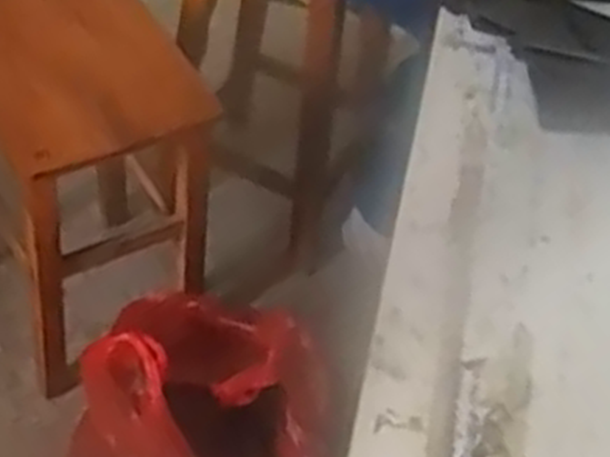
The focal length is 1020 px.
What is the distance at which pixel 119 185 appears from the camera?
171.8 cm

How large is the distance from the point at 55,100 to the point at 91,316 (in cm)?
34.7

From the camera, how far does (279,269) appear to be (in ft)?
5.454

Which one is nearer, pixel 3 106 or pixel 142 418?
pixel 142 418

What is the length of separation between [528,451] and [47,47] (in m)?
0.951

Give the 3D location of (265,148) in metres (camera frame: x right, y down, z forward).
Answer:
(-0.072, -0.145, 1.840)

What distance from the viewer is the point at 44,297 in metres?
1.287

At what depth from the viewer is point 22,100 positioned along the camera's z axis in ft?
4.347

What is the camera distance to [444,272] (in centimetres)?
63.5

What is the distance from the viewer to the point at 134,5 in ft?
4.358

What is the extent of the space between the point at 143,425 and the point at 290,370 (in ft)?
0.605

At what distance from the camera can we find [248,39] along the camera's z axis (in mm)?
1764

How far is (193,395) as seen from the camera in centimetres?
117.8

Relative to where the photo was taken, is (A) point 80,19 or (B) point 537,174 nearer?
(B) point 537,174

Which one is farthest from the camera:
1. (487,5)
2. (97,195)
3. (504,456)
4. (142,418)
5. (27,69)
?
(97,195)

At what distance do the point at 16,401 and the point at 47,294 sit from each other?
23.3 cm

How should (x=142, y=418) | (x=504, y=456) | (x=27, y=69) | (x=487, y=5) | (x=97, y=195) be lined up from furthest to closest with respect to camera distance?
(x=97, y=195) > (x=27, y=69) > (x=142, y=418) > (x=487, y=5) > (x=504, y=456)

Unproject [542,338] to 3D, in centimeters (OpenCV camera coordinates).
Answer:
(14.2, 6.6, 60.4)

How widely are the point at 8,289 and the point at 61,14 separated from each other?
18.41 inches

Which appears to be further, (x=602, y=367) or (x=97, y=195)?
(x=97, y=195)

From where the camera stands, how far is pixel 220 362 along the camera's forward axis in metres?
1.216

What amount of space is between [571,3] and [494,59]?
104mm

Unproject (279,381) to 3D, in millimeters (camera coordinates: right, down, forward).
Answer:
(-29, 177, 1168)
